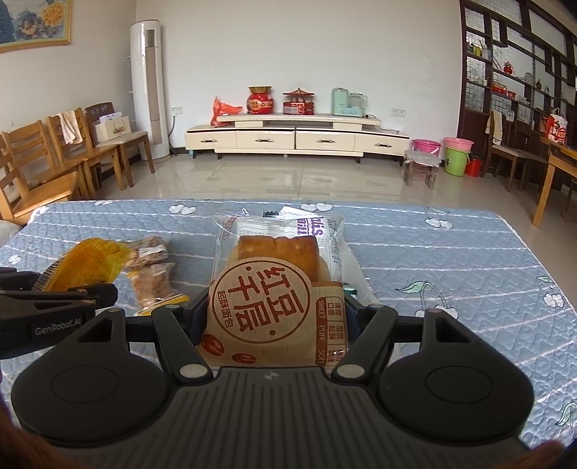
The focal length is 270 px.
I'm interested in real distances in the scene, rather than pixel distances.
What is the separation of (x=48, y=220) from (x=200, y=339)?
0.784 metres

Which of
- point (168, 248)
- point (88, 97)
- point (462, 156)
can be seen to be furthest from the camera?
point (462, 156)

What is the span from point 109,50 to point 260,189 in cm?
216.4

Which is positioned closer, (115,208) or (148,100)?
(115,208)

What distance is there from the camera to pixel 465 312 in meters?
0.294

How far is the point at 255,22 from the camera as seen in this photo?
80.75 inches

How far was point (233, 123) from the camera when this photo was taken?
2520 millimetres

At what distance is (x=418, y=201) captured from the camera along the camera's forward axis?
1.748m

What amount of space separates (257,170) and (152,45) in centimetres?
178.3

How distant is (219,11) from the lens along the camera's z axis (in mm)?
2000

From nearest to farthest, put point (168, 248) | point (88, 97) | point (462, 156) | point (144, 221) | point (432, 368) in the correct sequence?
point (432, 368)
point (168, 248)
point (144, 221)
point (88, 97)
point (462, 156)

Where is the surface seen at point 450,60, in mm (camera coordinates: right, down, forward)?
(1785, -1749, 1914)

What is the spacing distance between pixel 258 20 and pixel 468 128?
2.455 m

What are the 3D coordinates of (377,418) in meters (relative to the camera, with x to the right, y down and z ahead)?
(0.020, 0.037, 0.041)

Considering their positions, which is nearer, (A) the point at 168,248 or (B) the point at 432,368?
(B) the point at 432,368

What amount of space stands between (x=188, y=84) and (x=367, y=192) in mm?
2115

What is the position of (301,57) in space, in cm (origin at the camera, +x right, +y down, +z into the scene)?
(23.8, -165.5, 219.5)

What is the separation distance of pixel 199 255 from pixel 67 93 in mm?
2325

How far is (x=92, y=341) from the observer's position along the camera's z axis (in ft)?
0.208

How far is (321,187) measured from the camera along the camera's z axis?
2.001m

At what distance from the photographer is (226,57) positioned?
2265 millimetres

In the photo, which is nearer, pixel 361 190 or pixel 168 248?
pixel 168 248

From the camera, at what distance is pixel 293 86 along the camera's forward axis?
2.357 metres
